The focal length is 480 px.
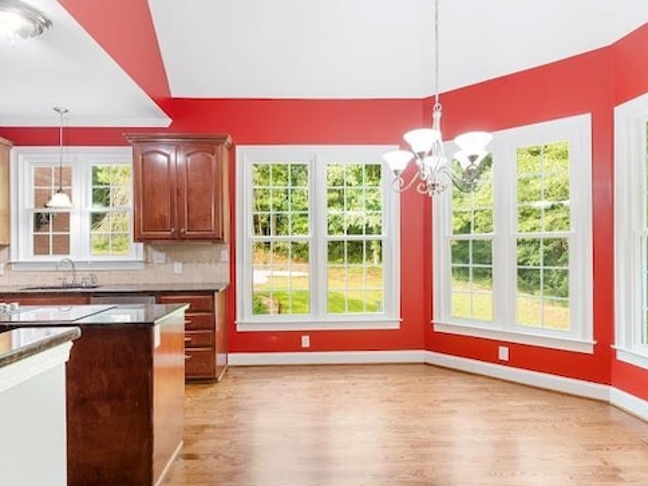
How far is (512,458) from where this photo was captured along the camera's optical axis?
9.45 feet

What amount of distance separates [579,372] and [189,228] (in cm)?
366

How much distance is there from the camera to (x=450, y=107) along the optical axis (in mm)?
4913

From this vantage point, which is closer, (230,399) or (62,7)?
(62,7)

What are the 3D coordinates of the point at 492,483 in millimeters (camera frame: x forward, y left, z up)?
(2588, -889, -1280)

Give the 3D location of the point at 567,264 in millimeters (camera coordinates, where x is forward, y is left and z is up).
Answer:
(4194, -2071, -183)

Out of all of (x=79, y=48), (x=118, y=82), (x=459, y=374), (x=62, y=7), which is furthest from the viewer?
(x=459, y=374)

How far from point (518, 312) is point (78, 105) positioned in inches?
177

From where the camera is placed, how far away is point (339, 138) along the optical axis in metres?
5.08

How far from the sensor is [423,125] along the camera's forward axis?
507cm

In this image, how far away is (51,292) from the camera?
165 inches

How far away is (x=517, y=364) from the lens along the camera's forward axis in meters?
4.45

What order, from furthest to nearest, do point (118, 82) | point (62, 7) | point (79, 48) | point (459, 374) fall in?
point (459, 374)
point (118, 82)
point (79, 48)
point (62, 7)

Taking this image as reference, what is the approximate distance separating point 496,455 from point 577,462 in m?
0.45

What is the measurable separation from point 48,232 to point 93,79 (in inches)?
79.1

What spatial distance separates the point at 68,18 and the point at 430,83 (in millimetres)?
3402

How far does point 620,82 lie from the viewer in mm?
3877

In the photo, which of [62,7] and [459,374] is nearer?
[62,7]

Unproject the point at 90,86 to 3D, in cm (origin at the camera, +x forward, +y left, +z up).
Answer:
(383, 192, 128)

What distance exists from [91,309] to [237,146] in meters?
2.73

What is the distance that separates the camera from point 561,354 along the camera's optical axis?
13.8ft

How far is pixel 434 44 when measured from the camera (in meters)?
4.50

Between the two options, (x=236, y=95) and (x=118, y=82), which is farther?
(x=236, y=95)
